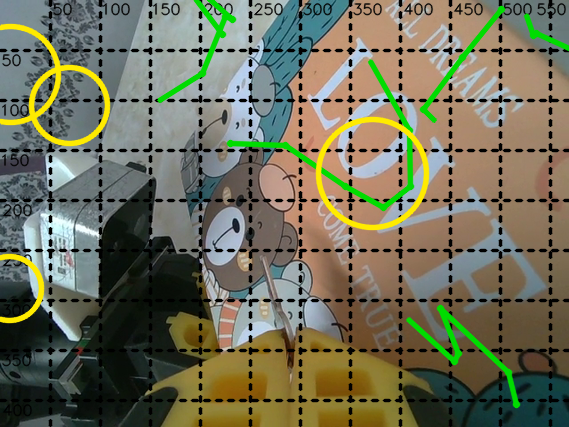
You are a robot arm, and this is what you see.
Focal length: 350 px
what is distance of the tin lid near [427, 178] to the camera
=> 8.1 centimeters
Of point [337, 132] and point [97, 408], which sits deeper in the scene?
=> Point [97, 408]
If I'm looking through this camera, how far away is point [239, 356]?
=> 7.6 centimeters
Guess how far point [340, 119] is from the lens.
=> 10.6 centimeters
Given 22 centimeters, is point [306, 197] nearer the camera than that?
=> Yes
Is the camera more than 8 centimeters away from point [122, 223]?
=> Yes
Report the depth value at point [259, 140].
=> 13.4 centimeters
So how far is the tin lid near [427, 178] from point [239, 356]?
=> 5.8 centimeters
